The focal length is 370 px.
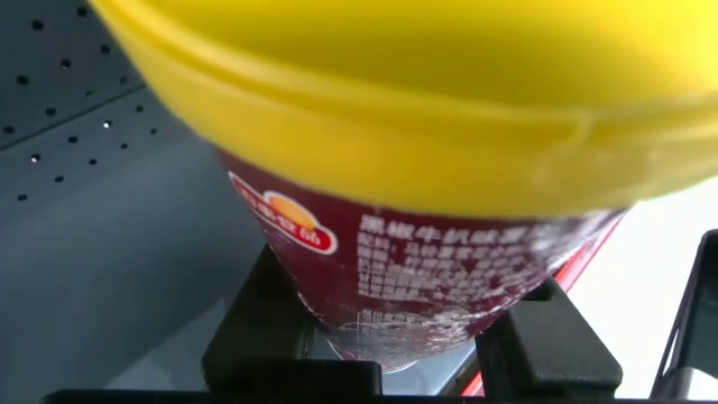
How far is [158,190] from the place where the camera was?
0.288 m

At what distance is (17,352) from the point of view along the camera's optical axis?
223mm

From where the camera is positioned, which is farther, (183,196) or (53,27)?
(183,196)

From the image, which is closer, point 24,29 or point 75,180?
point 24,29

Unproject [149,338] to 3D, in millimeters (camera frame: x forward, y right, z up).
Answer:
(230, -132, -83)

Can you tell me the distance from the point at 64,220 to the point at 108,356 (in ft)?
0.370

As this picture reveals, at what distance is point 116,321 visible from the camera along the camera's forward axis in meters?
0.238

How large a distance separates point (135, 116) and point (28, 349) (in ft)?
0.566

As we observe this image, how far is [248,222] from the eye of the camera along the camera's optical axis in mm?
278

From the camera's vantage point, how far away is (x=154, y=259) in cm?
25.8

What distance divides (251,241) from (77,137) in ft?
0.477

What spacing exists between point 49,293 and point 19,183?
8.0 centimetres

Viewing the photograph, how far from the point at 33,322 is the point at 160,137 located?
15.9 cm

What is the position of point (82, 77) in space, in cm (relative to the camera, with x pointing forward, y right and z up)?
(24.2, -18.4, 8.6)

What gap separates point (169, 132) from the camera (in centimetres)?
31.2

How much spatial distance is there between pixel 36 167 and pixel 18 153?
0.015m

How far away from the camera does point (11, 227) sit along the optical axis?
0.262 m

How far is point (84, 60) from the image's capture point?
0.774 ft

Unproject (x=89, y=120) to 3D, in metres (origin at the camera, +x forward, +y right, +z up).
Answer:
(0.260, -0.193, 0.062)

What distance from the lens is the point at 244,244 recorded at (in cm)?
26.9
